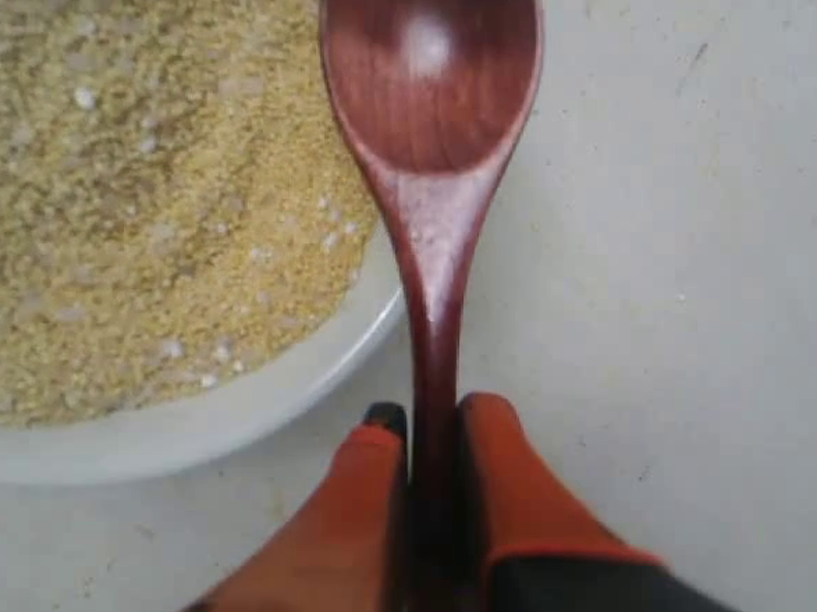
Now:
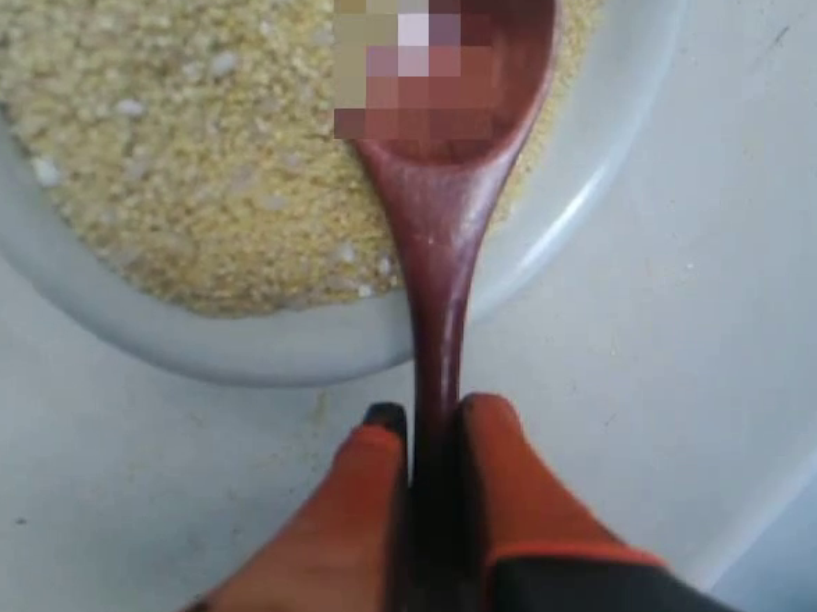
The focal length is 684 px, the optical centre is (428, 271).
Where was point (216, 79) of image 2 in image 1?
out of view
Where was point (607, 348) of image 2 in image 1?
[609, 397]
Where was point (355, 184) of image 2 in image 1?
[170, 284]
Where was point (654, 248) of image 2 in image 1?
[628, 286]
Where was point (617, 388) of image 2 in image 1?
[639, 439]
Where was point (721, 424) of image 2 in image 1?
[799, 462]
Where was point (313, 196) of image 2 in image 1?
[123, 303]
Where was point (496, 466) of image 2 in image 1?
on the gripper
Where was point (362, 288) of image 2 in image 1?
[207, 379]
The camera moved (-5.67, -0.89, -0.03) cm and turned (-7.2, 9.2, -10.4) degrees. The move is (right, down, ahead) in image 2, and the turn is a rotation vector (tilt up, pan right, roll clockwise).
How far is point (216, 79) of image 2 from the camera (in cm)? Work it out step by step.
Match in image 1: out of view, so can't triangulate
Depth by eye ≈ 9.8 cm
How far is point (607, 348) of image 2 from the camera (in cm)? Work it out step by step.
Match in image 1: (609, 397)
Lens distortion: small
Without the rotation = (609, 397) rotated by (7.2, -9.2, 10.4) degrees = (477, 327)
Disparity in x = 477 - 607 = -130 px
Pixels from centre = 477 - 428 = 49 px
Depth = (focal length * move right - pixels from centre * move ahead) / disparity = (684 * (-5.67) - 49 * (-0.03)) / (-130) = (-3878.28 - (-1.47)) / (-130) = -3876.81 / (-130) = 29.8 cm
